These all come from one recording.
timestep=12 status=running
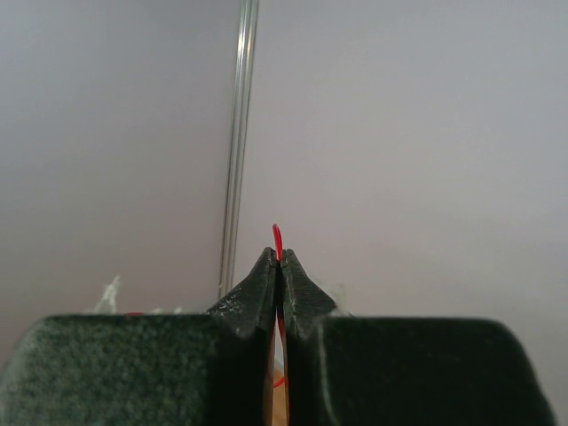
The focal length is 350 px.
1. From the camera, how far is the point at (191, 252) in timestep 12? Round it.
0.98 m
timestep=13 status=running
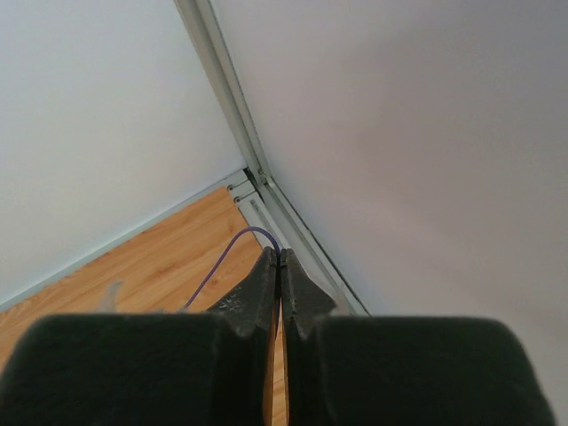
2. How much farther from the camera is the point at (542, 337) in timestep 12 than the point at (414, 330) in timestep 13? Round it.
0.45 m
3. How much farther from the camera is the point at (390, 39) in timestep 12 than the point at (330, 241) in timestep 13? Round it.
0.11 m
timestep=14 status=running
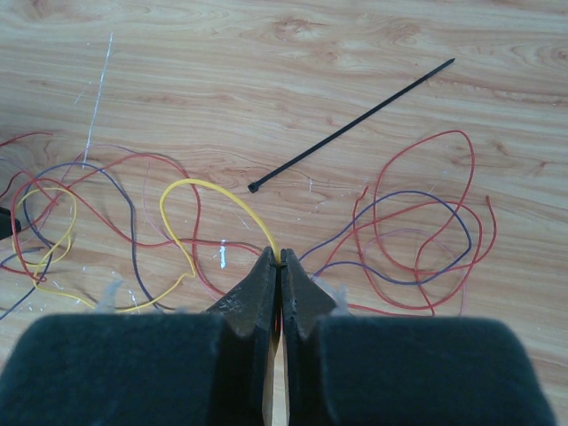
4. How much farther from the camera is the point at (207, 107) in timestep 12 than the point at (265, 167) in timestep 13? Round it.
0.26 m
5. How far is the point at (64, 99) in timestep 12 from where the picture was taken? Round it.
0.67 m
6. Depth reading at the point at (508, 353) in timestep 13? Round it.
0.03 m
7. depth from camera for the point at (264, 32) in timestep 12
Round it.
0.83 m
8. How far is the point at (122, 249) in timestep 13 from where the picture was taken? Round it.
0.57 m
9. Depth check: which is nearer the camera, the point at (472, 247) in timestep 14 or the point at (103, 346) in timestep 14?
The point at (103, 346) in timestep 14
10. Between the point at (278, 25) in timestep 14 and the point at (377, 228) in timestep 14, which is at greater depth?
The point at (278, 25) in timestep 14
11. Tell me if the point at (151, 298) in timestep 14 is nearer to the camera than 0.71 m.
Yes
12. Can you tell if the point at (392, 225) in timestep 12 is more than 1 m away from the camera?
No
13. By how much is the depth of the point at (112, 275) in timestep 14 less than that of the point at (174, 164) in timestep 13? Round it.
0.23 m
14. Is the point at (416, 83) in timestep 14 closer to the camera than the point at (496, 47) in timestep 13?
No
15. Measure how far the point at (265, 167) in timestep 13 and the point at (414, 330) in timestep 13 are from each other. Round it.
0.58 m
